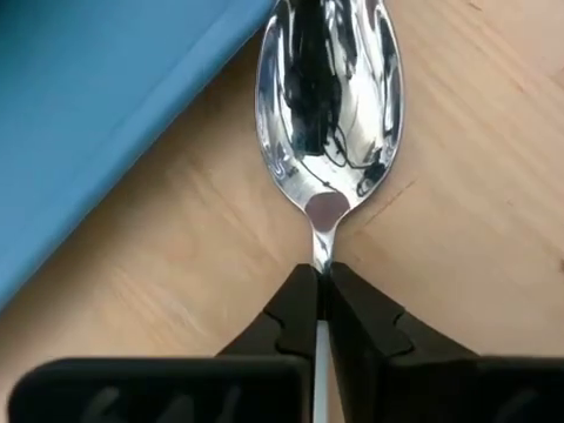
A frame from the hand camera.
(1) What is the depth value of the spoon located at 328,95? [centimeters] Just the number.
Solution: 10.1
(2) depth of the spot at 282,42
[centimeters] Just the number.
Solution: 10.0
(3) In this image, is the spot at 205,65 over 20 cm away from the camera?
Solution: No.
